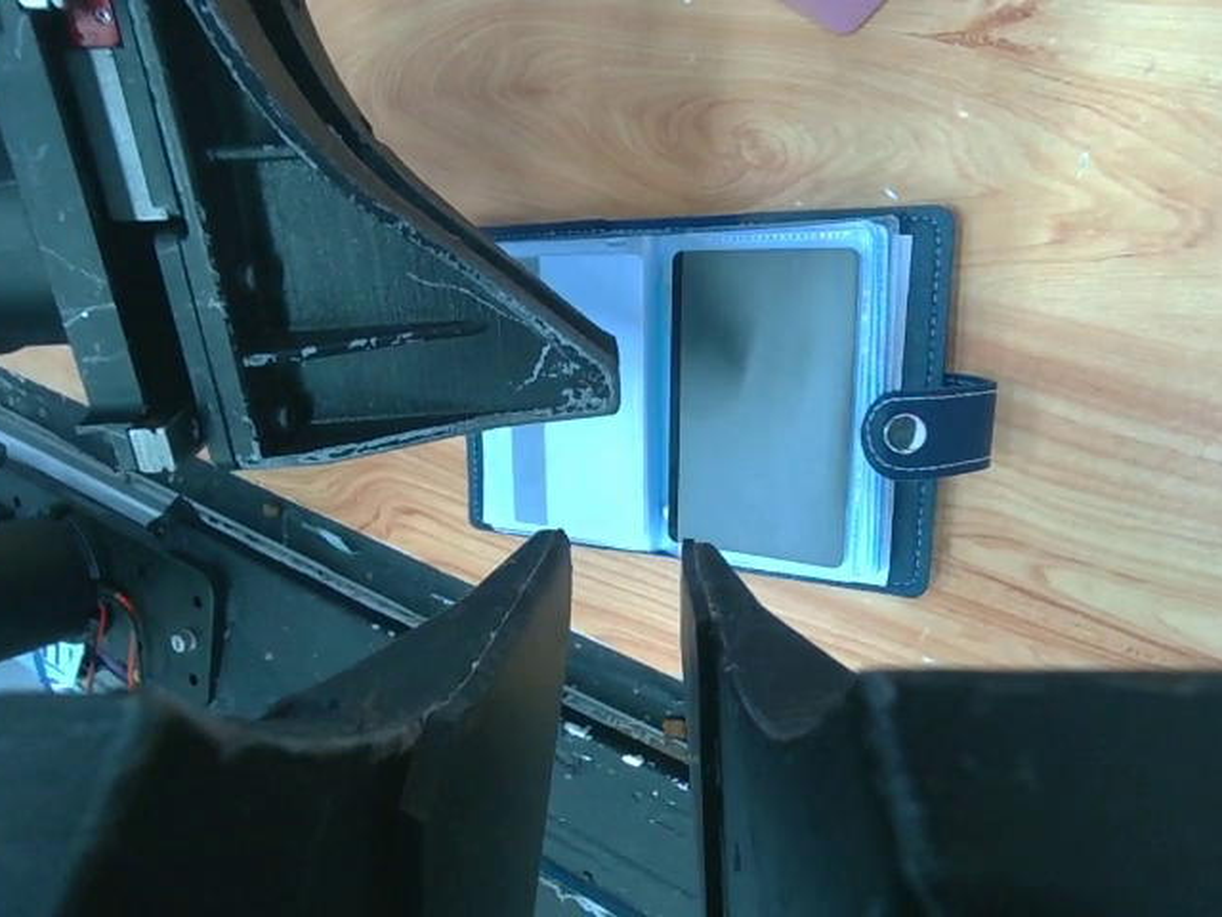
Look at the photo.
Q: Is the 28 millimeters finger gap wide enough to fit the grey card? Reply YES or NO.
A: NO
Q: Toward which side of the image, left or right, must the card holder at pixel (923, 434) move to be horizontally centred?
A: left
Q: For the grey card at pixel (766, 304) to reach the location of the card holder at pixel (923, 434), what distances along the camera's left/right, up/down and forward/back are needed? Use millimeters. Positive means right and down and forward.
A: 33, 36, -28
